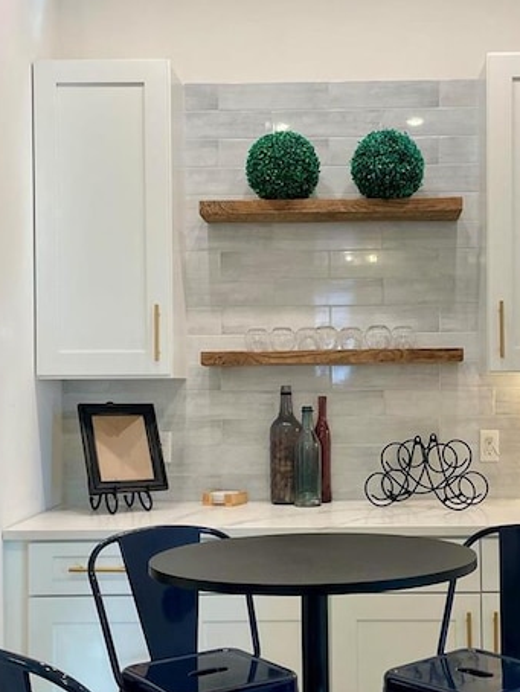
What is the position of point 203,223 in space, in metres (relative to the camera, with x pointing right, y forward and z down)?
(-0.20, 3.77, -0.45)

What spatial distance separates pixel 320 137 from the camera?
3741 millimetres

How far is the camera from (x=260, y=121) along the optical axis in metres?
3.76

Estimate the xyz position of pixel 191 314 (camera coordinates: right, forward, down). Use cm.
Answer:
(-25, 378, -11)

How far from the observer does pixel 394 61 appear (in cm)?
377

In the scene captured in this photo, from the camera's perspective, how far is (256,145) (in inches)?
141

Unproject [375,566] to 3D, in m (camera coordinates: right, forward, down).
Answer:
(0.22, 1.90, 0.41)

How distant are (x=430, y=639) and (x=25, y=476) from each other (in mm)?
1393

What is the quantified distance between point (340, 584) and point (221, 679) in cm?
68

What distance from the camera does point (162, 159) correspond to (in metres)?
3.50

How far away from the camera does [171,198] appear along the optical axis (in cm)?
351

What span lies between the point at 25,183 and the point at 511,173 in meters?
1.60

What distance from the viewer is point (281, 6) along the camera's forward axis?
12.5 ft

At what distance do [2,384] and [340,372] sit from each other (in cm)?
121

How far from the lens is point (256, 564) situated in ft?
6.37

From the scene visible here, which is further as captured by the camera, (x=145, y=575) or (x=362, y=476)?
(x=362, y=476)

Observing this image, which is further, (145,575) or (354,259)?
(354,259)

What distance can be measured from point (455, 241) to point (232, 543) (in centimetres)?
181

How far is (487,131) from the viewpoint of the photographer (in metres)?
3.39

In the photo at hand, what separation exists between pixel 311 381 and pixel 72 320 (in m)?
0.88
